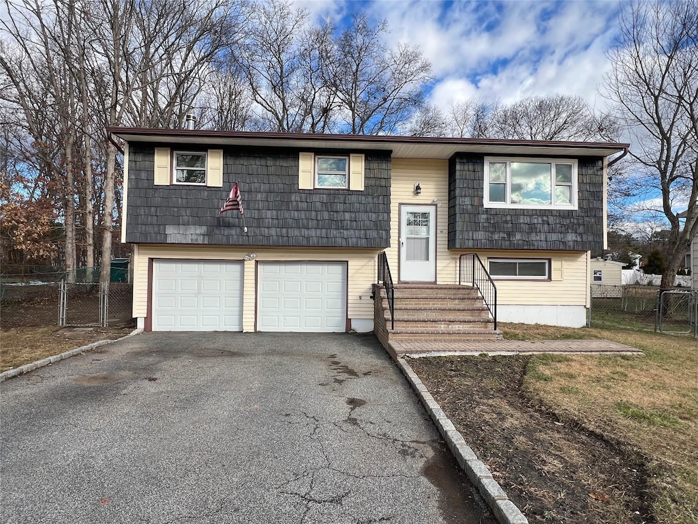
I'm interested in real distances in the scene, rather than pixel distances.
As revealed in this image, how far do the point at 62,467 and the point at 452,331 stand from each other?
21.3ft

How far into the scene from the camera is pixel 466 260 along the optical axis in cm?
1020

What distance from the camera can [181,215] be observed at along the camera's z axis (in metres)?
9.30

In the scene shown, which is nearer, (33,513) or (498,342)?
(33,513)

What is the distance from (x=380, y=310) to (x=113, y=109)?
49.9 feet

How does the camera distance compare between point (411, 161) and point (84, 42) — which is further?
point (84, 42)

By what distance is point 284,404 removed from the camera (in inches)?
182

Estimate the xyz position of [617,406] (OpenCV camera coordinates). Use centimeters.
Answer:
(309, 166, 433)

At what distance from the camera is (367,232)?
9.54 m

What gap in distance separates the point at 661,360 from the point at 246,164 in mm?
9603

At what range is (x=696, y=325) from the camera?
31.7 feet

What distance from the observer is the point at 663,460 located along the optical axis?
3102 millimetres

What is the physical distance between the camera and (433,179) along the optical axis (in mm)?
10422

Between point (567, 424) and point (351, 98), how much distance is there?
23629 millimetres

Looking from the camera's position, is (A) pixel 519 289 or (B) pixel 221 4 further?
(B) pixel 221 4

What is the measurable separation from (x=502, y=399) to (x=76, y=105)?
22252mm

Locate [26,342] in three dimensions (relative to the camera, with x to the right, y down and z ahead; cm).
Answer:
(-662, 166, 775)

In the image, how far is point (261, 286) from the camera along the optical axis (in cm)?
998

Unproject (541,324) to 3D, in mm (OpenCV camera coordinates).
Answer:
(5230, 1694, 10242)

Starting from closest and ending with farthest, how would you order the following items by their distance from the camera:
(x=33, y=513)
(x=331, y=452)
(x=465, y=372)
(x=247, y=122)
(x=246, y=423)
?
(x=33, y=513), (x=331, y=452), (x=246, y=423), (x=465, y=372), (x=247, y=122)

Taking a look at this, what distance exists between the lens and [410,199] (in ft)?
34.0

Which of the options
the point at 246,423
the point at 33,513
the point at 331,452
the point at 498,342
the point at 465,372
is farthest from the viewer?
the point at 498,342

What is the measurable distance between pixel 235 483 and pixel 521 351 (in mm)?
5651
